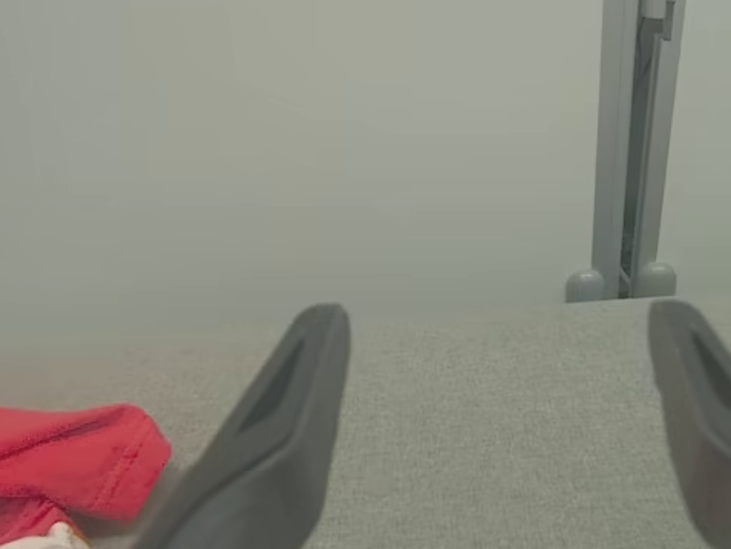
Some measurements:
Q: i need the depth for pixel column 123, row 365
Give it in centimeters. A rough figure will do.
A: 46cm.
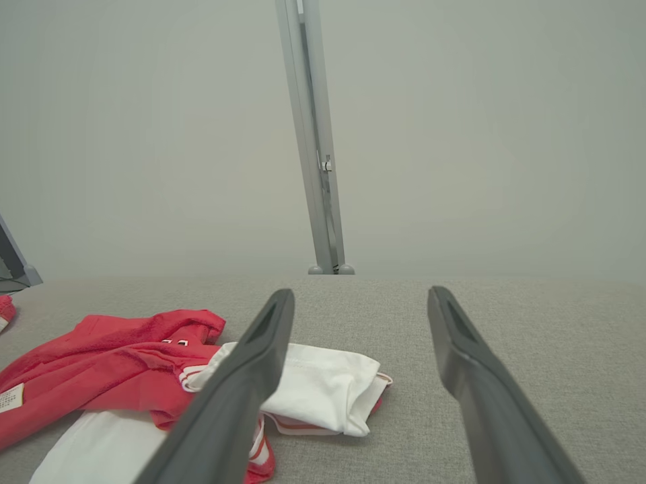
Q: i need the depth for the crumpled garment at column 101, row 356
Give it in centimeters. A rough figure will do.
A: 30cm.
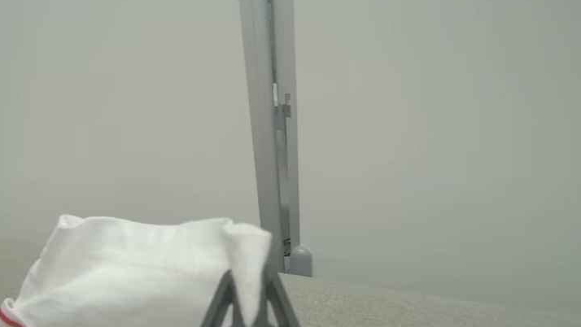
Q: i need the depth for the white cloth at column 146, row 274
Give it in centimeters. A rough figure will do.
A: 12cm.
